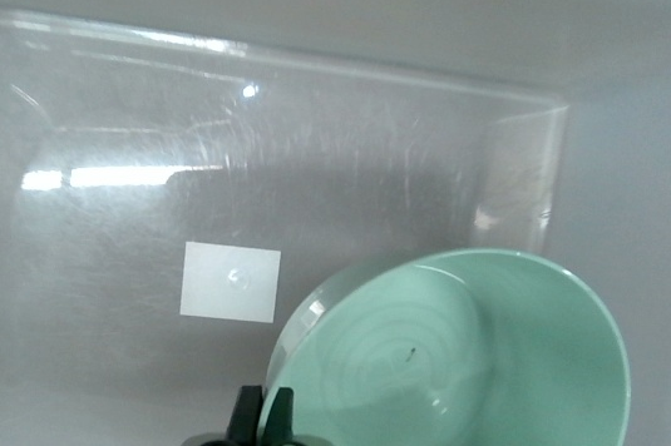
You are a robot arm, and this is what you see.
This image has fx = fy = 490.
Edge to edge, how wide is the white label at (230,282) (cm)?
4.5 centimetres

which of the bowl at (478,396) and the white label at (230,282) does the camera see from farther away
The white label

